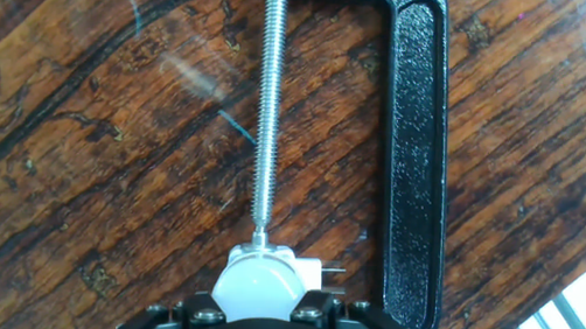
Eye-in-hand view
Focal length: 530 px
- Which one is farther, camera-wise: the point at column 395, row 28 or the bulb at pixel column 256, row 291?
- The point at column 395, row 28
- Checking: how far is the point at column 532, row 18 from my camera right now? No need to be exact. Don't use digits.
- Fifteen inches
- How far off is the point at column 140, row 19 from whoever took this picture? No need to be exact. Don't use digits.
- Fourteen inches
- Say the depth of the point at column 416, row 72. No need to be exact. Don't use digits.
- Fifteen inches
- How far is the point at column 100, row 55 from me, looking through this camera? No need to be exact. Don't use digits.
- Fourteen inches
